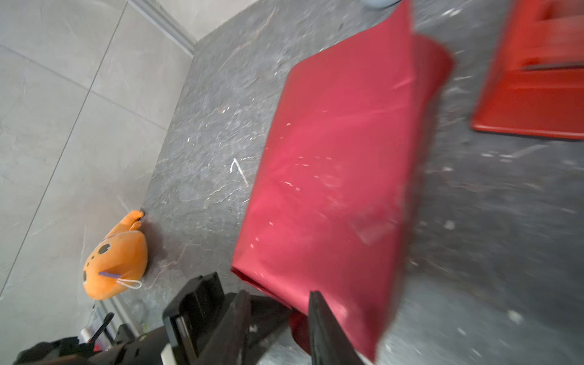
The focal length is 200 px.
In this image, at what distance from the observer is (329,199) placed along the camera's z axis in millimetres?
150

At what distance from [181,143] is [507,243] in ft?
1.885

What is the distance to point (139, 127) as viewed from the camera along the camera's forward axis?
2.026 ft

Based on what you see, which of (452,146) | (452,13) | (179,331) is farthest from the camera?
(452,13)

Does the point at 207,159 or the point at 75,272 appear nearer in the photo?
the point at 207,159

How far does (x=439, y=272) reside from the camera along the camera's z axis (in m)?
0.163

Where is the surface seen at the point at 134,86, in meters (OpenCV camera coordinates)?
(-0.424, -0.265, 0.600)

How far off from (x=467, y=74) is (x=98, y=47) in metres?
0.770

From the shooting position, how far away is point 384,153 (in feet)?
0.446

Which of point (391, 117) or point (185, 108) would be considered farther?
point (185, 108)

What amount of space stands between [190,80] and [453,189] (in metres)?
0.661

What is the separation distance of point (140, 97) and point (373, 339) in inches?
29.83

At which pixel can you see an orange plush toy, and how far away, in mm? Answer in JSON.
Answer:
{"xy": [115, 258], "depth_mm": 383}

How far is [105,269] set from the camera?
1.221 ft

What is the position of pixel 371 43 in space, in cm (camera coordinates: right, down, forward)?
(7.2, -10.2, 15.9)

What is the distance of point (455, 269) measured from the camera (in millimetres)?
158

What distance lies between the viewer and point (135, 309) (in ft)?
1.413

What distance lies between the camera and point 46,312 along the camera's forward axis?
49.9 centimetres
